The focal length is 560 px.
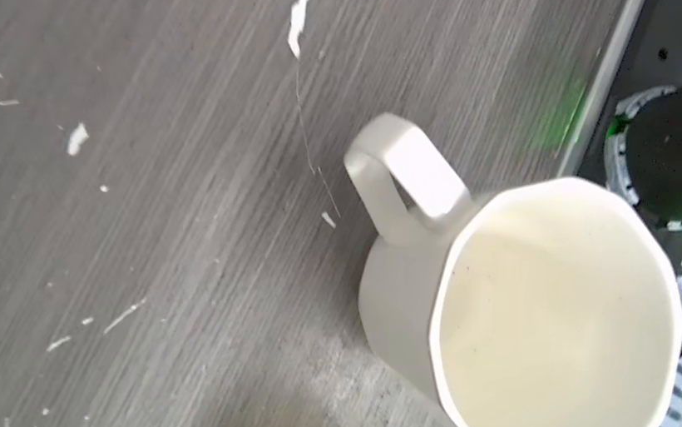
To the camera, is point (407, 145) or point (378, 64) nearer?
point (407, 145)

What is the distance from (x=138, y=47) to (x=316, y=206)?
4.08 inches

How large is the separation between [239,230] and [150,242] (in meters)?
0.039

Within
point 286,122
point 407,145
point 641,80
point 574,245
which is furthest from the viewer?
point 641,80

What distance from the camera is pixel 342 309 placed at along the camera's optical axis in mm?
264

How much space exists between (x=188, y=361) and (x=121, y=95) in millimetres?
112

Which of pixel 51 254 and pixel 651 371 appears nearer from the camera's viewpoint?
pixel 651 371

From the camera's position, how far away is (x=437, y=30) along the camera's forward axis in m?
0.279

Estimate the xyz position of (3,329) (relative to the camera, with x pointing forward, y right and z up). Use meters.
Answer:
(0.225, -0.136, -0.043)

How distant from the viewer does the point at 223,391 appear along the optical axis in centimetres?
24.9

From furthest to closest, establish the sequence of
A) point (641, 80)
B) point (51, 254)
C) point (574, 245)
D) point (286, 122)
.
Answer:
point (641, 80) > point (286, 122) > point (51, 254) > point (574, 245)

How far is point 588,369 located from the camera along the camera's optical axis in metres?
0.198

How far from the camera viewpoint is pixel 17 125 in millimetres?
226

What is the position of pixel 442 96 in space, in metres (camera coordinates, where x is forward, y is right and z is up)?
(0.279, 0.051, 0.056)

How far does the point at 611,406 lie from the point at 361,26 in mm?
183

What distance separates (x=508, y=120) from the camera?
289 millimetres

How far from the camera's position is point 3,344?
22.5cm

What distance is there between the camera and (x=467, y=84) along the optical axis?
0.929 ft

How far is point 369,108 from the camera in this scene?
0.269m

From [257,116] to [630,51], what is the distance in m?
0.208

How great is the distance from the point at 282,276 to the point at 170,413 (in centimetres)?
7.2

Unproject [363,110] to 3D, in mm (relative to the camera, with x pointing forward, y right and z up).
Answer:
(268, 11, 48)

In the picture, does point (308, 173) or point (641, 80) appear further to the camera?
point (641, 80)
